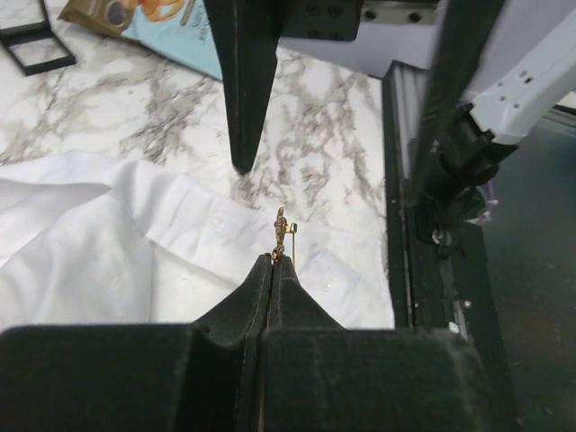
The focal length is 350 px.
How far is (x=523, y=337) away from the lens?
46.3 centimetres

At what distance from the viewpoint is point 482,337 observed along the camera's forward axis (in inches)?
17.55

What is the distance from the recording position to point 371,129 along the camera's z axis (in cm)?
59.7

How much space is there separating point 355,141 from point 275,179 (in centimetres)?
16.8

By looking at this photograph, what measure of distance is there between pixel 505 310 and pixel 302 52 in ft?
1.778

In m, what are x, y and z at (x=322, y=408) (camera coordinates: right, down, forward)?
(0.003, 0.016, 0.029)

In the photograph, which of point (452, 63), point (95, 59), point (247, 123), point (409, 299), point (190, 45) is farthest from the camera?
point (190, 45)

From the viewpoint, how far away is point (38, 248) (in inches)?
11.50

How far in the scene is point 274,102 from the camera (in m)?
0.563

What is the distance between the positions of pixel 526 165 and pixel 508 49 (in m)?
0.223

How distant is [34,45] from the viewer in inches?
19.14

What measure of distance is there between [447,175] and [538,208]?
0.246 metres

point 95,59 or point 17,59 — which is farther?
point 95,59

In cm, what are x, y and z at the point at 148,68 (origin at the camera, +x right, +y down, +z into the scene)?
(-21.2, -22.7, 52.5)

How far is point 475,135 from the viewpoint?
429mm

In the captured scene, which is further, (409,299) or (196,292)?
(409,299)

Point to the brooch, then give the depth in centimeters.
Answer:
[281, 229], 15.2 centimeters

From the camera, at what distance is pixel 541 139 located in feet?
2.365
